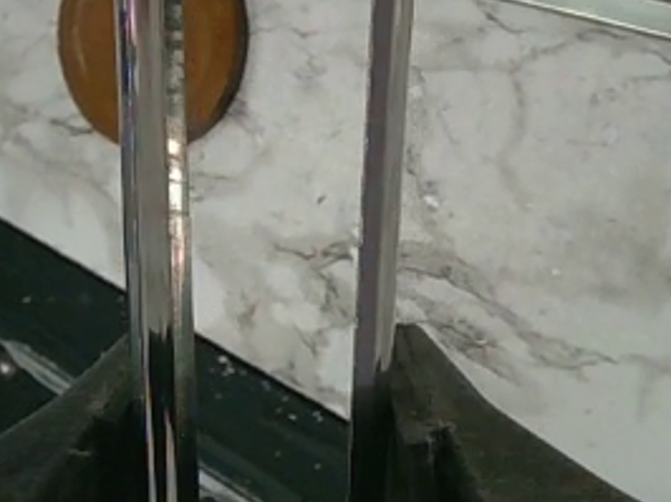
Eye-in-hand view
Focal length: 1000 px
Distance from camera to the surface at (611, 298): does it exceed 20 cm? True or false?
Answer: True.
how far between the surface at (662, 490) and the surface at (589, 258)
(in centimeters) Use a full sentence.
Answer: The estimated distance from the surface at (589, 258) to the surface at (662, 490) is 9.4 cm.
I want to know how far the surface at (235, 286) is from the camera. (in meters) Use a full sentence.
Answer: The camera is separated from the surface at (235, 286) by 0.476 m.
